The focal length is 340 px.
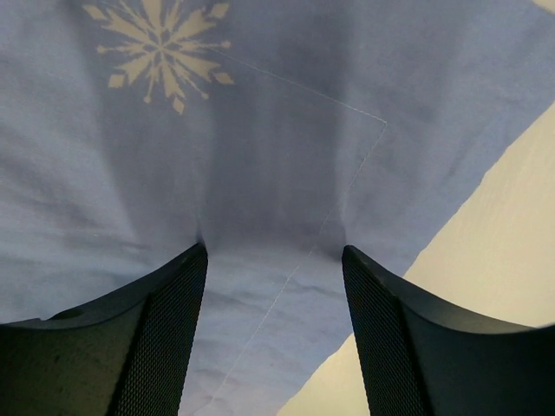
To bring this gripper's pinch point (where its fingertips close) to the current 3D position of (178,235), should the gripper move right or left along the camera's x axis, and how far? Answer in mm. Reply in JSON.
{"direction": "left", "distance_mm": 38}

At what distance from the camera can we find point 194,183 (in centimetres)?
12.7

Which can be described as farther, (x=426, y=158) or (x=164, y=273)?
(x=426, y=158)

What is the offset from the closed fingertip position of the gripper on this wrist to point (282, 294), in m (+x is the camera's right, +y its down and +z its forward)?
(0.004, 0.025, 0.019)

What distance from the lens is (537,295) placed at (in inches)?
7.35

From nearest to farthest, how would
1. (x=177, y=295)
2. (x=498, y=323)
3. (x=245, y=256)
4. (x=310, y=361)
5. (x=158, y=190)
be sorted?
(x=498, y=323)
(x=177, y=295)
(x=158, y=190)
(x=245, y=256)
(x=310, y=361)

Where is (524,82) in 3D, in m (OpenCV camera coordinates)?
(0.085, -0.043, 0.117)

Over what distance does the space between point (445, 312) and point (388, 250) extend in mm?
85

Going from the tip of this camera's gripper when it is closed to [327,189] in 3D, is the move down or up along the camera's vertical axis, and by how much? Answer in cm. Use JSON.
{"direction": "up", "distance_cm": 2.5}

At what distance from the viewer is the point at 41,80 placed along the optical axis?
103mm

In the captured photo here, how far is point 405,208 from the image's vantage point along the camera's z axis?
0.14m

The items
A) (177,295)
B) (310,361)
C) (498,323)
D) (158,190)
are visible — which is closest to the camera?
(498,323)

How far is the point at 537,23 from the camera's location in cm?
10.6

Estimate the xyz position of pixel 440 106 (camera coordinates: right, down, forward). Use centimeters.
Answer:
(5.8, -3.6, 12.0)

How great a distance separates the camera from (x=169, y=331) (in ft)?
0.32

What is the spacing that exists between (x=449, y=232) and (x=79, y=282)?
0.16 m

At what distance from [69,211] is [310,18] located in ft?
0.35

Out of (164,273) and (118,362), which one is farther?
(164,273)

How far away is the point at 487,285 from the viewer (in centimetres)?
17.9

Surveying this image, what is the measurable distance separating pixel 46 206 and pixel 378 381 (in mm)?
128

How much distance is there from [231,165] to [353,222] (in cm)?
5.8

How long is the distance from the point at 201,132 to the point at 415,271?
4.82 inches

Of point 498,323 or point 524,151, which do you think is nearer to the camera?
point 498,323

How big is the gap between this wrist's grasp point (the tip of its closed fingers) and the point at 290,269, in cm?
1.7

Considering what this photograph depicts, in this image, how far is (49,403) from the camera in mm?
53

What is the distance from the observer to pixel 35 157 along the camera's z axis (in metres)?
0.12

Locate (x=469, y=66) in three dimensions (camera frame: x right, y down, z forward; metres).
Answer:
(0.064, -0.047, 0.112)
